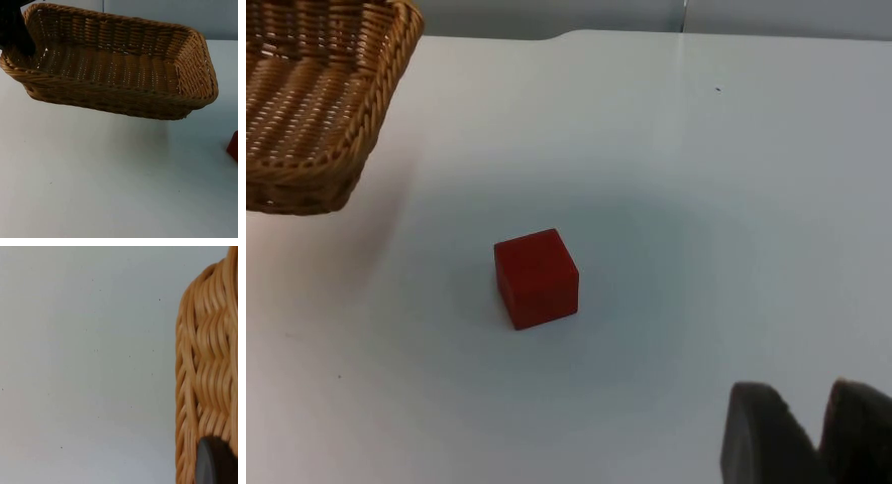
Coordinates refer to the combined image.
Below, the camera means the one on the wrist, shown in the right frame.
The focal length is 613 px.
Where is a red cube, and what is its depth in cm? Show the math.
Position in the image: (536, 276)
Opposite edges: (524, 236), (550, 321)
Span in the image = √((550 - 524)² + (321 - 236)²) = 89 px
Physical span ≈ 6.7 cm
Distance = focal length × physical span / span in the image = 613 × 6.7 / 89 = 46.1 cm
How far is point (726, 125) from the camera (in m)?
0.632
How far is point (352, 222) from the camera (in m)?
0.539
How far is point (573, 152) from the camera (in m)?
0.604
